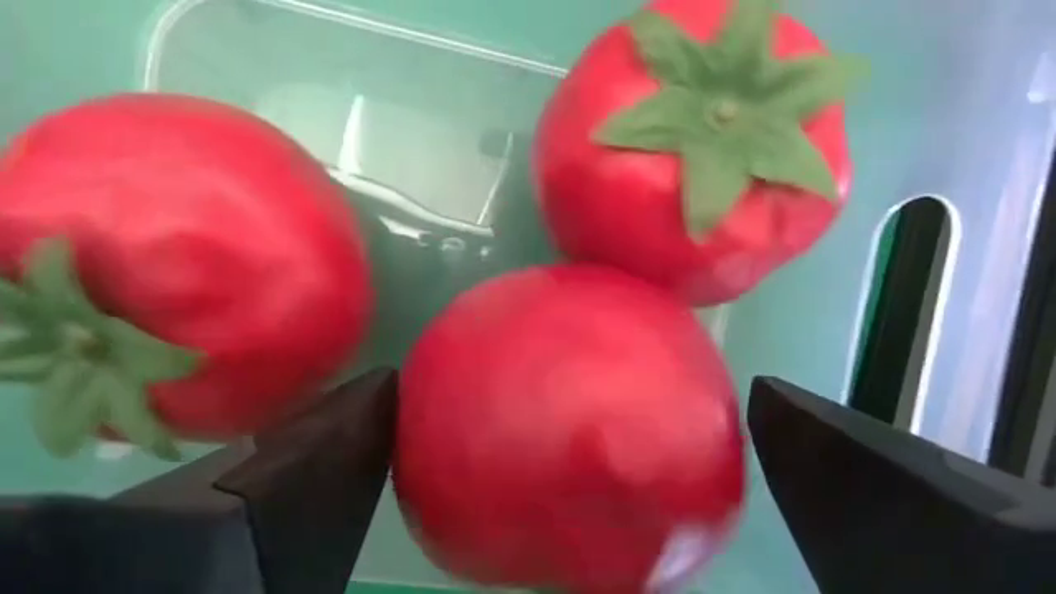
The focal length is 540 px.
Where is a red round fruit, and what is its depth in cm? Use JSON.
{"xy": [695, 162], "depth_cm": 9.6}
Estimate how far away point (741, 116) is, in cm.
9.8
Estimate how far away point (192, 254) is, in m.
0.08
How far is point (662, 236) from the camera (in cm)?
10.0
